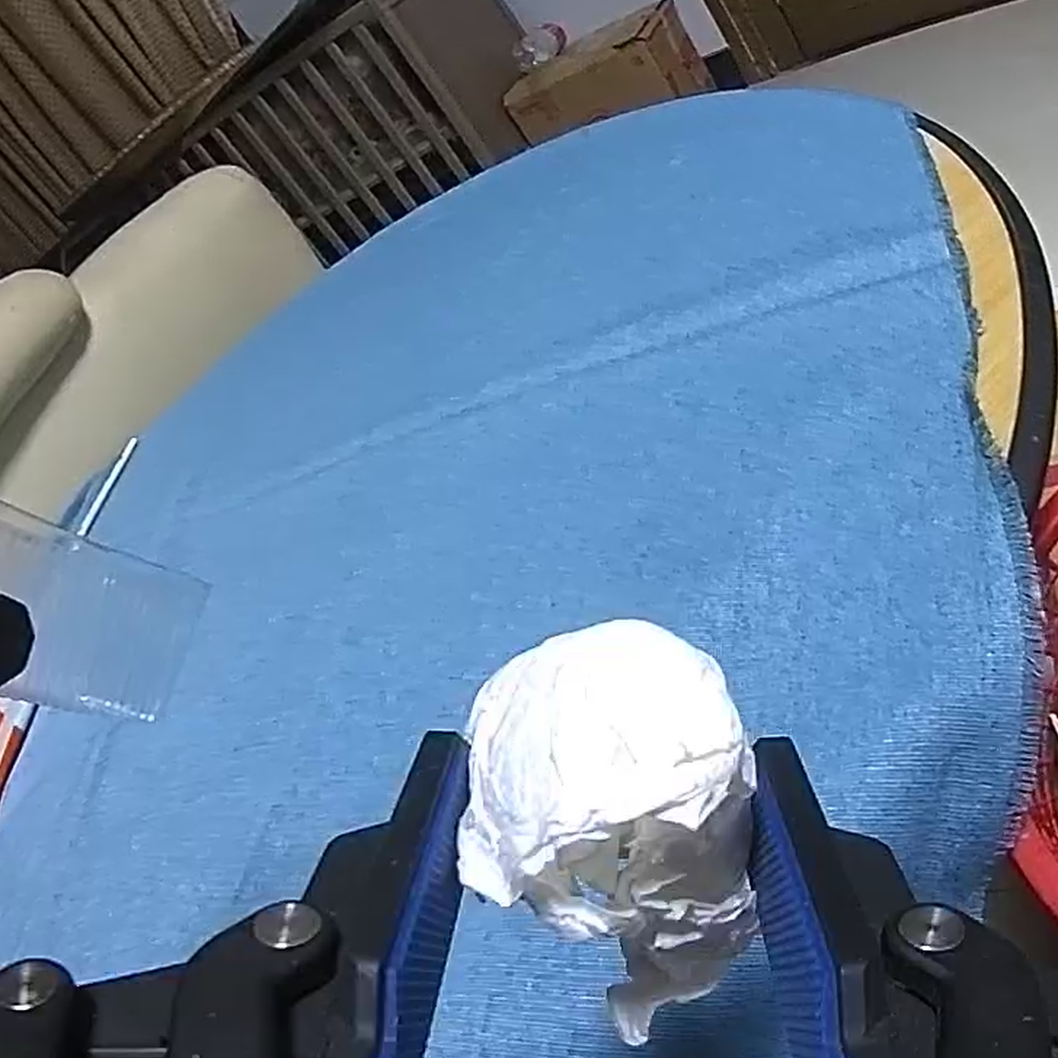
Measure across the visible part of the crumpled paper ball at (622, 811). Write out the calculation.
Actual span ≈ 3.4 cm
Edge pixels: (525, 909), (732, 702)
Span in the image = √((732 − 525)² + (909 − 702)²) = 293 px
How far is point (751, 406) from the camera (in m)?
0.362
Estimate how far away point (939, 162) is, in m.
0.424
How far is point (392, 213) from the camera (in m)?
2.328
